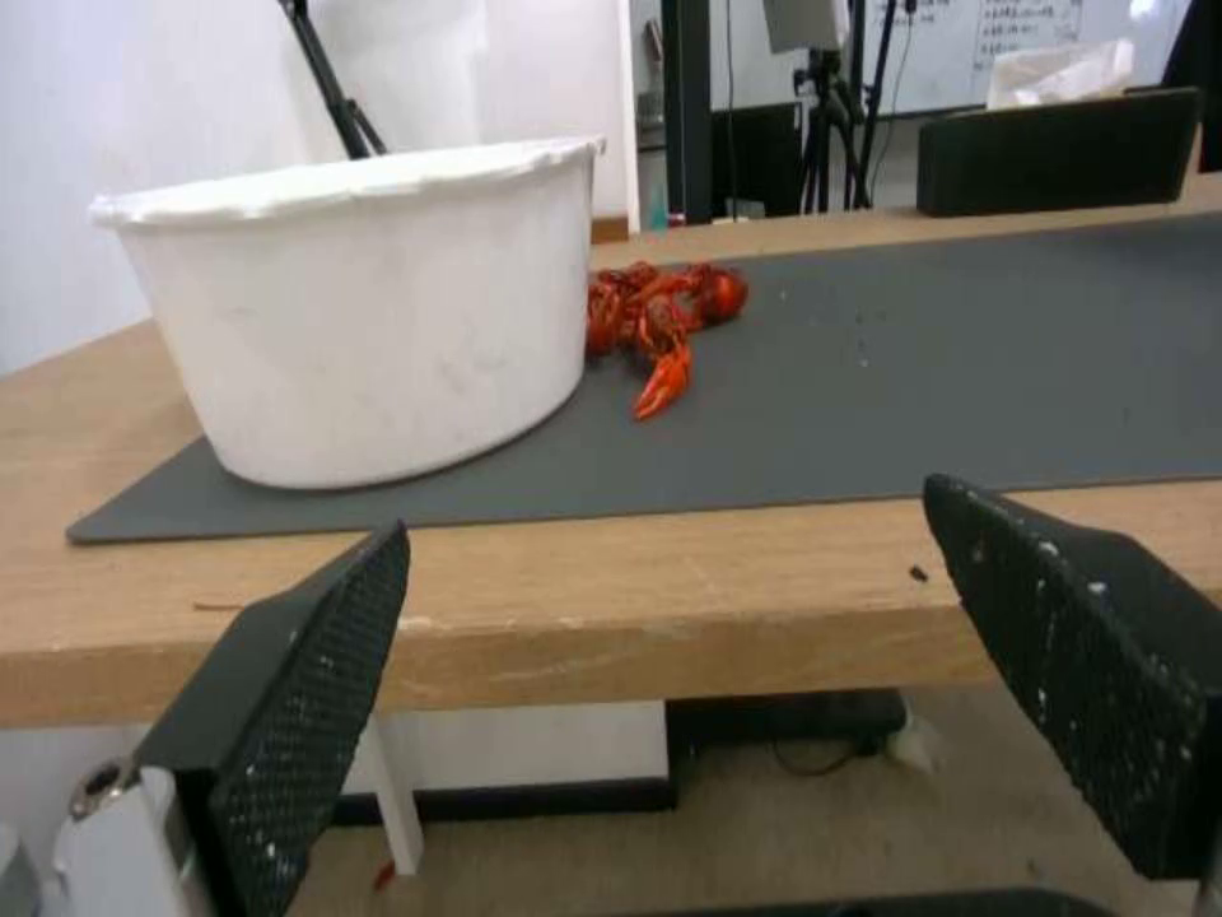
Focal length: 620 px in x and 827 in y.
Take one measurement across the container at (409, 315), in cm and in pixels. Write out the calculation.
True size ≈ 17.1 cm
Opposite edges: (168, 345), (584, 294)
Size in pixels = √((584 − 168)² + (345 − 294)²) = 419 px
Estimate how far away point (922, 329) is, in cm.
35.3
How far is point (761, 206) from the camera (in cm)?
253.3
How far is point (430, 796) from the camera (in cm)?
109.9
